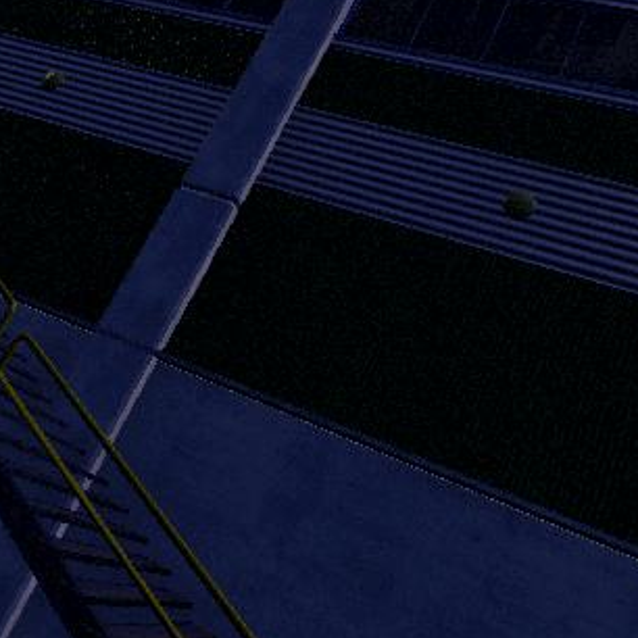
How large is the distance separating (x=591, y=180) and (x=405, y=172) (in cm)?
243

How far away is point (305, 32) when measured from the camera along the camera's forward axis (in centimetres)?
1062

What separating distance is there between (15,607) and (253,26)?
368 inches

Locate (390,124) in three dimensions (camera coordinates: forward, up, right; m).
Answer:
(9.93, 2.87, 1.03)

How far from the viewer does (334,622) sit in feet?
24.0

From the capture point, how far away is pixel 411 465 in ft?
25.9

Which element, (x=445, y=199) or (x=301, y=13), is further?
(x=301, y=13)

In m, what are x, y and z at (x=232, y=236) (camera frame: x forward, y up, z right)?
(9.52, 1.18, -1.27)

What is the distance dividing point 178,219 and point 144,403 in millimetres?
2690

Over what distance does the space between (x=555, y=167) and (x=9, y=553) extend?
861 cm

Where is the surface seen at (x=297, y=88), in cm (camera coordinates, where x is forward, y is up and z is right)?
(1022, 352, -37)

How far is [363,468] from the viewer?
7958mm

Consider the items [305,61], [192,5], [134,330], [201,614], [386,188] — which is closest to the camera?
[201,614]

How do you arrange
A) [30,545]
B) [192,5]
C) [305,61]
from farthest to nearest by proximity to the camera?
[192,5] > [305,61] > [30,545]

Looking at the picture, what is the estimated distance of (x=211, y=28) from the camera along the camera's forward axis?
11.3 m

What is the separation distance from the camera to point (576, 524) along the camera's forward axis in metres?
7.18

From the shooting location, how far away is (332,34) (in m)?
10.7

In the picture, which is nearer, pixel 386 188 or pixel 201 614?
pixel 201 614

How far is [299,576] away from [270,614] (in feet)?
1.69

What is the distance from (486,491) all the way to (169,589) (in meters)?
3.80

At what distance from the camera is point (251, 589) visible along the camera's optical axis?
757 centimetres

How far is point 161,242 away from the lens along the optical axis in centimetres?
939

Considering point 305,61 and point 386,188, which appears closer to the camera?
point 386,188
